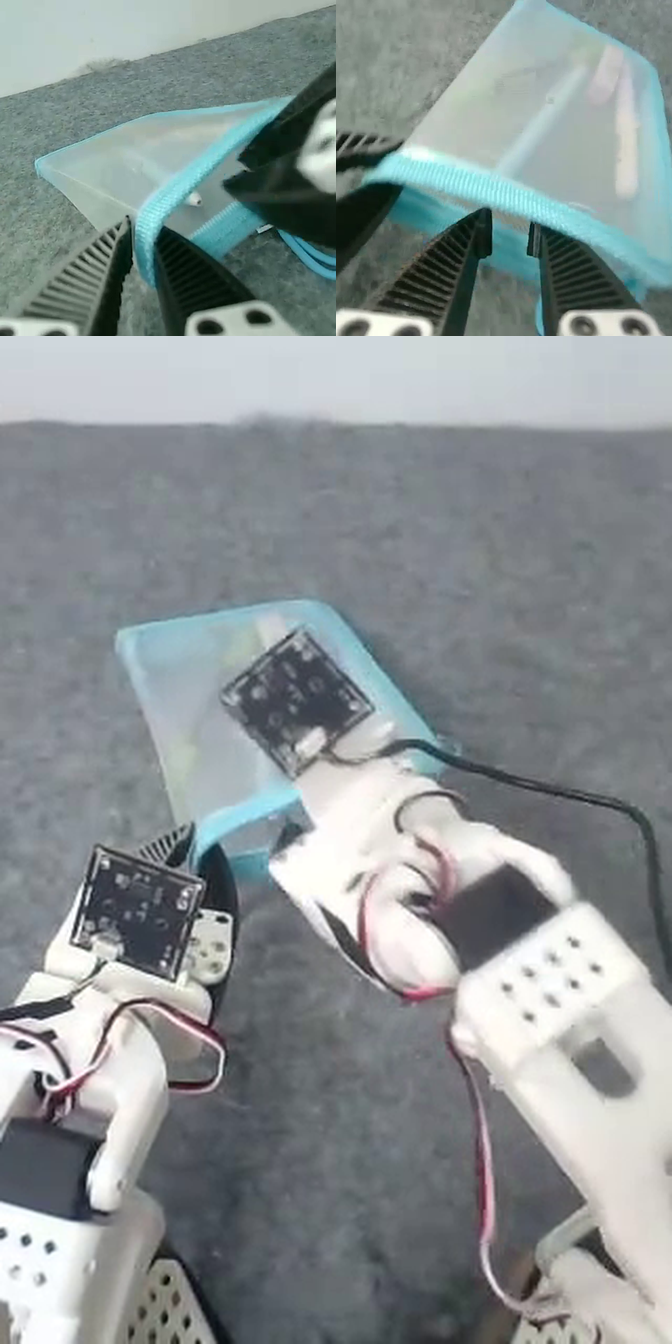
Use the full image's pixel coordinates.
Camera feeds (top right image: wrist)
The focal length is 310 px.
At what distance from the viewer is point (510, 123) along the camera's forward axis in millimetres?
224

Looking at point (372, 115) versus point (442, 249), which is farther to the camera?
point (372, 115)

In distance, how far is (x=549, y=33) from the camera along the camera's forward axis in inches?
9.97

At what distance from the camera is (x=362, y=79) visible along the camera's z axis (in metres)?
0.240

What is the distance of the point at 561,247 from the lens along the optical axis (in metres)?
0.107

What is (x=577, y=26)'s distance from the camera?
0.853 feet

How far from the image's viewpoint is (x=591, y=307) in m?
0.082

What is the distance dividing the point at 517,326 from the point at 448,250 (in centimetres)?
13.4

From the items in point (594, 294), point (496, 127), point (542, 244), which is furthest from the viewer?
point (496, 127)

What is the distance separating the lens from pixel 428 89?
9.51 inches

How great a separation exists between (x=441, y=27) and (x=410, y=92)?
0.063 meters

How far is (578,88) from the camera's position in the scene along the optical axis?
24.8 cm

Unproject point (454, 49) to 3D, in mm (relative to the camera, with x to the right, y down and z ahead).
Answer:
(-39, -94, 253)

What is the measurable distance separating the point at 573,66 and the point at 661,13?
0.106 meters

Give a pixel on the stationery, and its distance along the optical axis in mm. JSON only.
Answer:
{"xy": [617, 126], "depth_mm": 230}

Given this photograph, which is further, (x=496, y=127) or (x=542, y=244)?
(x=496, y=127)

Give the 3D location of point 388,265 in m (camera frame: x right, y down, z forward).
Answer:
(-0.073, 0.062, 0.206)
